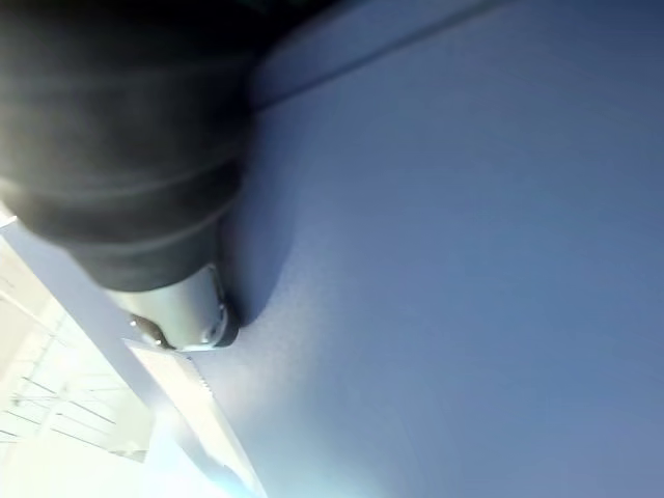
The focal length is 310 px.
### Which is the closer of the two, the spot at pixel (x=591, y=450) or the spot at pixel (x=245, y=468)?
the spot at pixel (x=591, y=450)

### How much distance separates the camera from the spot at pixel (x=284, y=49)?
approx. 2.2 in

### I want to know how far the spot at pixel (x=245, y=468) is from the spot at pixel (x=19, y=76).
approx. 8.0 in

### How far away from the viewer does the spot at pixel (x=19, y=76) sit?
approx. 1.9 in

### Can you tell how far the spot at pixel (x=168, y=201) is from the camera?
approx. 2.7 in

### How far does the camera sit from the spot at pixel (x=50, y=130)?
approx. 2.1 in

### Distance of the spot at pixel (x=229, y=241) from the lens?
approx. 3.5 in

